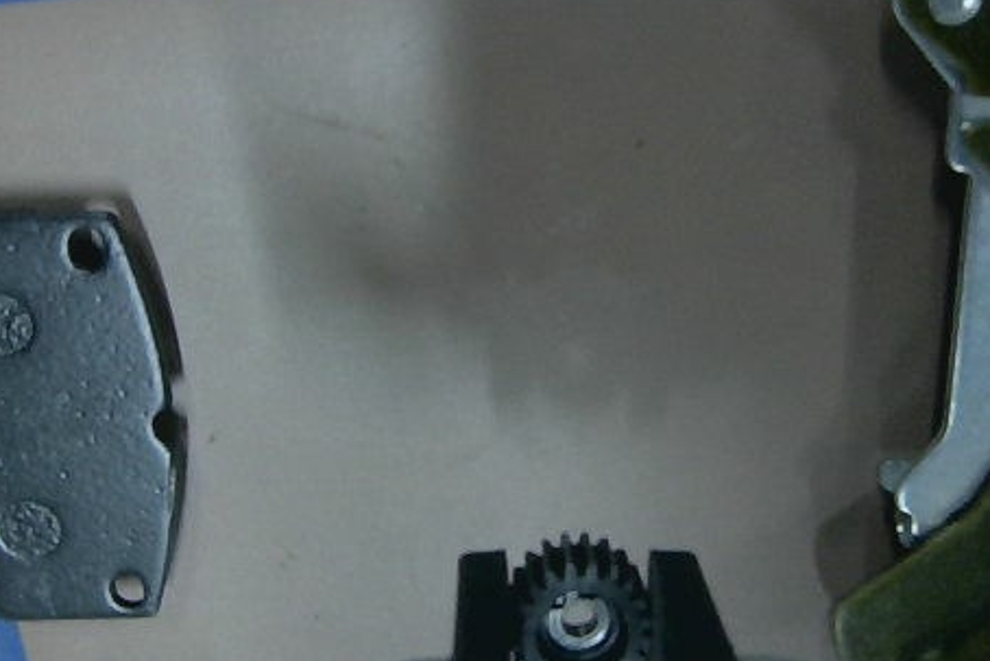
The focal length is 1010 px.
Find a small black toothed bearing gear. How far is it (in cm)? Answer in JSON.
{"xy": [568, 653], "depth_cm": 12.6}
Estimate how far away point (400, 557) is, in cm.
22.5
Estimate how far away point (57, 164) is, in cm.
20.0
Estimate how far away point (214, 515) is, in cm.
22.1
